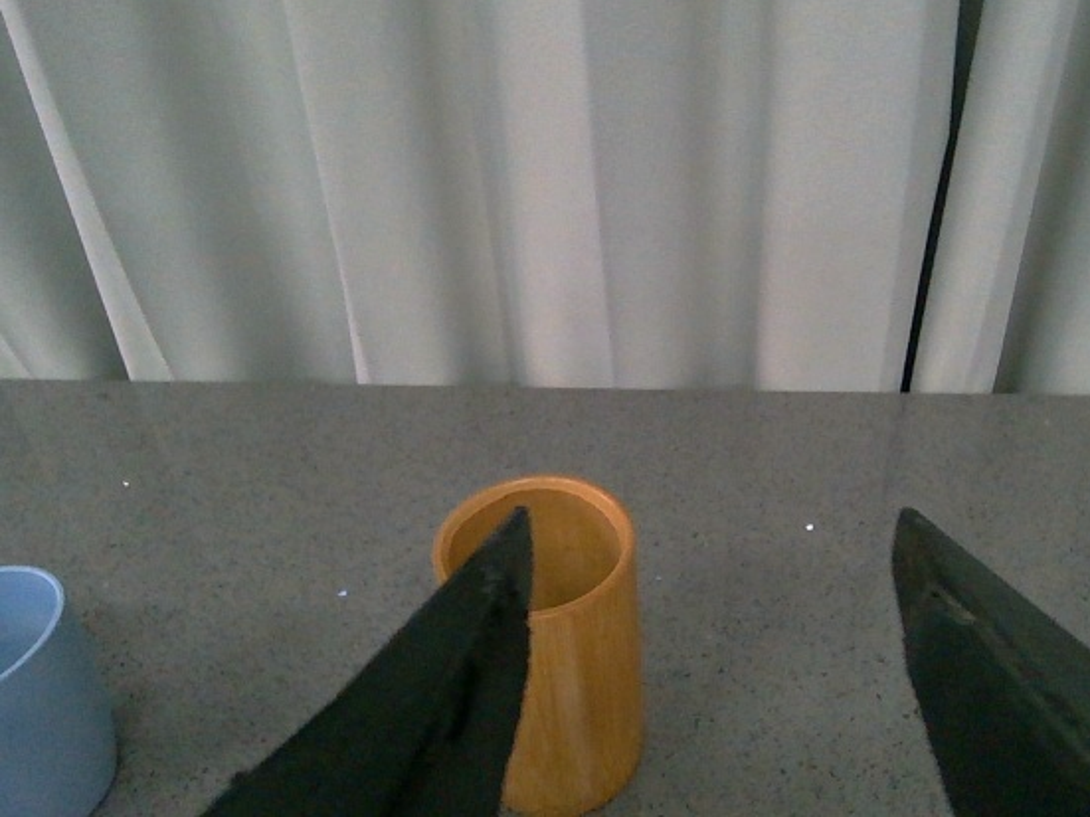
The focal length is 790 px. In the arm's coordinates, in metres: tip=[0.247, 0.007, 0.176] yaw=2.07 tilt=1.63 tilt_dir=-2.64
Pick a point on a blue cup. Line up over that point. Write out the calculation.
Blue cup: pixel (54, 703)
Going straight down, the gripper lands: below the picture
Offset right in the picture ≈ -0.244 m
Offset up in the picture ≈ 0.133 m
Picture right, in the arm's axes = (cos(yaw), sin(yaw)) = (cos(2.07), sin(2.07)) = (-0.479, 0.878)
Picture up, in the arm's axes = (-sin(yaw), cos(yaw)) = (-0.878, -0.479)
Move = offset right * picture right + offset up * picture up = -0.244 * (-0.479, 0.878) + 0.133 * (-0.878, -0.479) = (0.000, -0.278) m
New position = tip + move = (0.247, 0.007) + (0.000, -0.278) = (0.247, -0.271) m
Length of the move = sqrt(0.000^2 + (-0.278)^2) = 0.278 m
Lined up before the move (within 0.02 m)? 0.278 >= 0.02, so no
